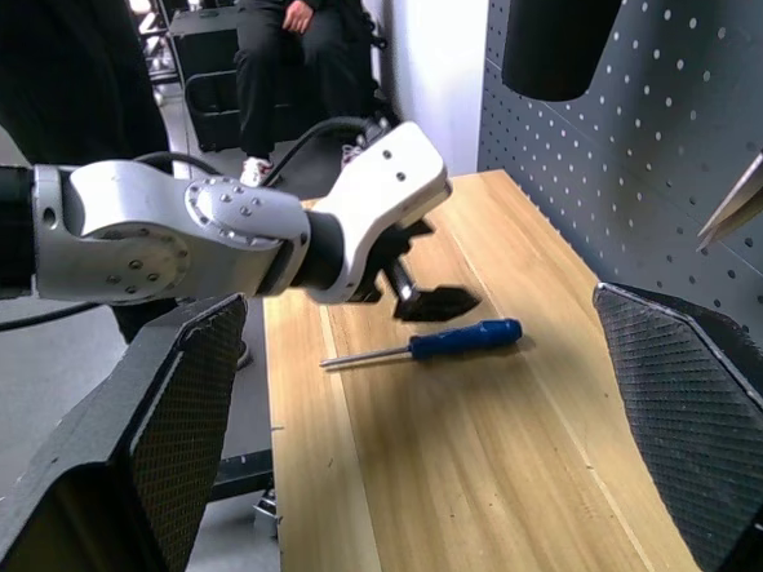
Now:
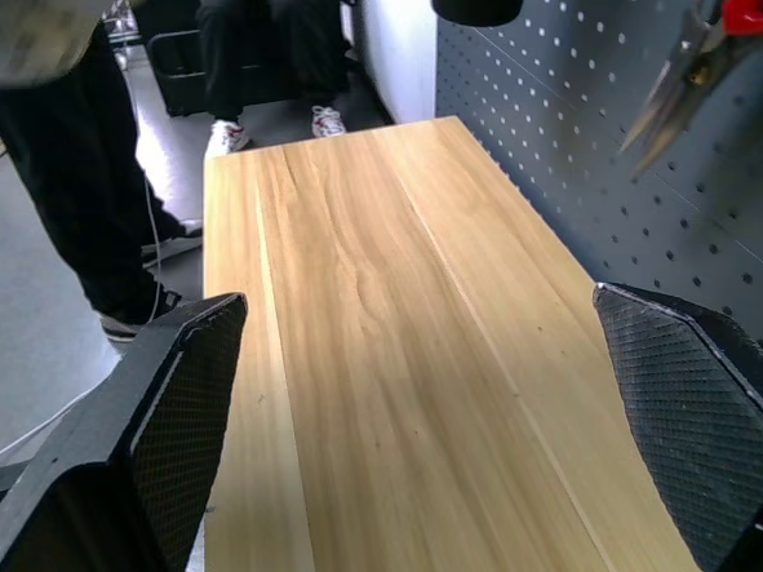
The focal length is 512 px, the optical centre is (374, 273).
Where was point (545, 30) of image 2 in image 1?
[606, 98]
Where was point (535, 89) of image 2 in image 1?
[592, 153]
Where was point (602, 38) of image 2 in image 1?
[670, 112]
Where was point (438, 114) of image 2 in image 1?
[481, 165]
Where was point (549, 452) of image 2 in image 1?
[630, 531]
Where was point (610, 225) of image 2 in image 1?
[674, 291]
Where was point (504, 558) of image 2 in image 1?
out of view
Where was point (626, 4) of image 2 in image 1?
[699, 84]
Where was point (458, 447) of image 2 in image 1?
[537, 522]
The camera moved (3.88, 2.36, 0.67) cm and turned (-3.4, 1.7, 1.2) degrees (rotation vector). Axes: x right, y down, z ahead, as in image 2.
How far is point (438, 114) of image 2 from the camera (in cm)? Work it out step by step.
In image 1: (481, 165)
Lens distortion: small
Corrected for the turn = (481, 165) rotated by (3.4, -1.7, -1.2) degrees = (464, 131)
Disparity in x = 464 - 438 = 26 px
Pixels from centre = 464 - 374 = 90 px
Depth = (focal length · move right - pixels from centre · move ahead) / disparity = (512 · 3.88 - 90 · 0.67) / 26 = (1986.56 - 60.3) / 26 = 1926.26 / 26 = 74.1 cm
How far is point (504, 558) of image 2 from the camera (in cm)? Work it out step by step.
In image 1: out of view, so can't triangulate
Estimated depth ≈ 24.8 cm
